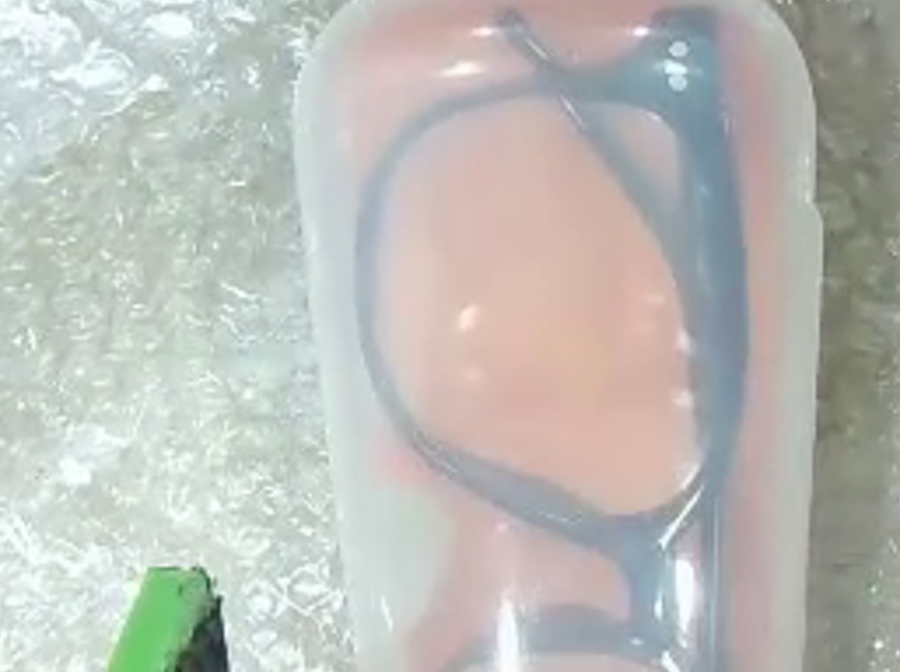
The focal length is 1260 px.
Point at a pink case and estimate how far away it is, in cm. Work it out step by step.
Location: (558, 540)
Edge pixels: (340, 511), (812, 484)
Apparent size = √((812 - 340)² + (511 - 484)²) = 473 px
True size ≈ 6.6 cm
Distance from the camera = focal length · true size / apparent size = 1260 · 6.6 / 473 = 17.6 cm
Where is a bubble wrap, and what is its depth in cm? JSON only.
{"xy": [19, 50], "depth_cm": 16.8}
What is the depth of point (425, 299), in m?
0.161
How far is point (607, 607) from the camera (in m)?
0.170
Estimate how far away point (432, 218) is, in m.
0.159
